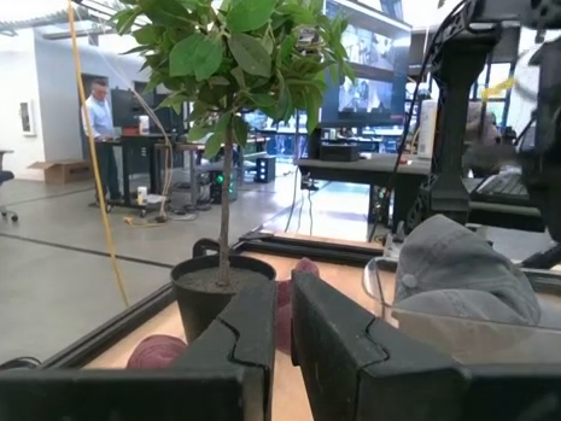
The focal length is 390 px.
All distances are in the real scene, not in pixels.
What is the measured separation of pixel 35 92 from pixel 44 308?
14.953 ft

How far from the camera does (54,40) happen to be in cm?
560.1

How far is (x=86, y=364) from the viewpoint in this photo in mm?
413

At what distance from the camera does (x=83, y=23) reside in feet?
17.638

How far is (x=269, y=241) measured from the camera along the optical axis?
0.875 meters

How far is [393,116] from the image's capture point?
68.13 inches

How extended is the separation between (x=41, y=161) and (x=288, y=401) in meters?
6.563

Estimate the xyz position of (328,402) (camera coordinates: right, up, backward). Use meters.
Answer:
(0.009, -0.037, -0.075)

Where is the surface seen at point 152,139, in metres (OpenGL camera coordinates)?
(-1.590, 0.882, -4.714)

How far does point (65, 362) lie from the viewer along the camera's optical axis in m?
0.392

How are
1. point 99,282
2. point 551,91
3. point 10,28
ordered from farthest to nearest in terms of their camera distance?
point 10,28 → point 99,282 → point 551,91

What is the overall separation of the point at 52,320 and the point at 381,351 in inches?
102.76

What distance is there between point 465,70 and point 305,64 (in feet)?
1.211

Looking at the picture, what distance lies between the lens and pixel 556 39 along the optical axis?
411mm

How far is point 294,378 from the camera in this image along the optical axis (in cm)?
42.3

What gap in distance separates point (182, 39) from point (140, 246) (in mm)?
3441

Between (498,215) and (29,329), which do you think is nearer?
(498,215)

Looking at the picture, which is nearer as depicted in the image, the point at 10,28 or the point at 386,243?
the point at 386,243

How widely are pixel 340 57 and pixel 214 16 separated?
133 mm

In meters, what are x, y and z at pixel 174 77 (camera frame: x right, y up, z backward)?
(-0.111, 0.138, -0.397)

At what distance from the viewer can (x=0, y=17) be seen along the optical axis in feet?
17.041

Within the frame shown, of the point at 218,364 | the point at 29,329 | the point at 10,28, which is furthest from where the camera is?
the point at 10,28

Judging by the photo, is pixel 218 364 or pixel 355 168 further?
pixel 355 168
